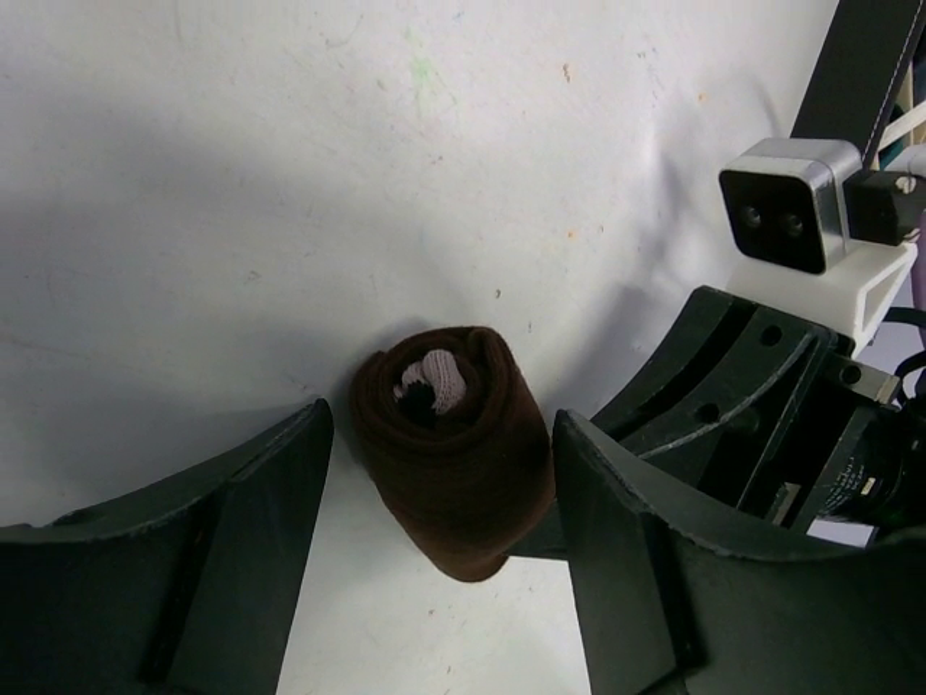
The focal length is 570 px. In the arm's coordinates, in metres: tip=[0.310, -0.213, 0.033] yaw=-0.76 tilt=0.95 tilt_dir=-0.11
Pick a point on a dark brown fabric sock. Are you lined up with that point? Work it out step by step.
Dark brown fabric sock: at (465, 481)
Going straight down, the gripper lands at: (438, 418)
Error right in the picture: about -0.002 m
Error up in the picture: about -0.014 m
Picture right, in the arm's axes = (cos(yaw), sin(yaw)) = (cos(-0.76), sin(-0.76)) = (0.725, -0.689)
Picture up, in the arm's axes = (-sin(yaw), cos(yaw)) = (0.689, 0.725)
Move = error right * picture right + error up * picture up = -0.002 * (0.725, -0.689) + (-0.014) * (0.689, 0.725) = (-0.011, -0.009) m
Target = tip + move = (0.310, -0.213) + (-0.011, -0.009) = (0.299, -0.222) m
Length of the move = sqrt((-0.011)^2 + (-0.009)^2) = 0.014 m
Lined up (within 0.02 m)? 0.014 < 0.02, so yes
